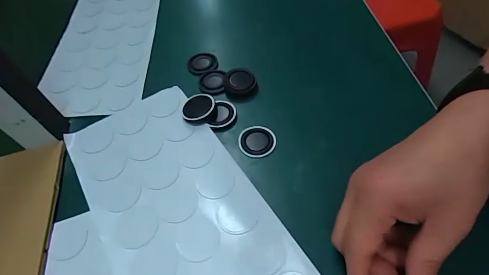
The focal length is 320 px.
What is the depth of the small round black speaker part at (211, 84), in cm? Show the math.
Endpoints: (198, 82), (223, 82)
Actual size ≈ 3.1 cm
Size in the image = 223 - 198 = 25 px
Depth = focal length * actual size / size in the image = 320 * 3.1 / 25 = 39.7 cm
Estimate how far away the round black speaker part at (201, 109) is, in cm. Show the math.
Endpoints: (182, 111), (217, 111)
Actual size ≈ 3.9 cm
Size in the image = 217 - 182 = 35 px
Depth = focal length * actual size / size in the image = 320 * 3.9 / 35 = 35.7 cm
